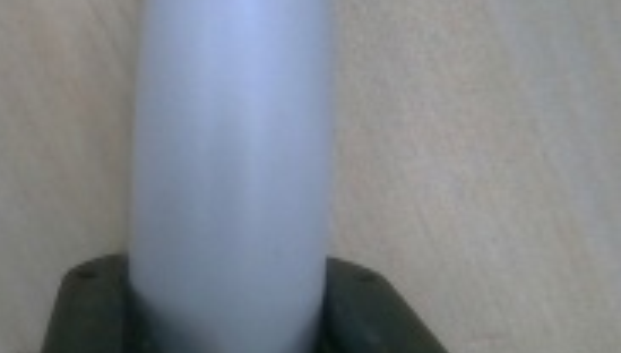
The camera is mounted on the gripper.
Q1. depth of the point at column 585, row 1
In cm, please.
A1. 12.0

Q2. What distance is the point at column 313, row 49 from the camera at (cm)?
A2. 8.6

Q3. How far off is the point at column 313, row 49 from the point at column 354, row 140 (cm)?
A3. 3.2

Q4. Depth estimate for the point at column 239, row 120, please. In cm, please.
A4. 8.1

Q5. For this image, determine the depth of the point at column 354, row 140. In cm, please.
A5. 11.6

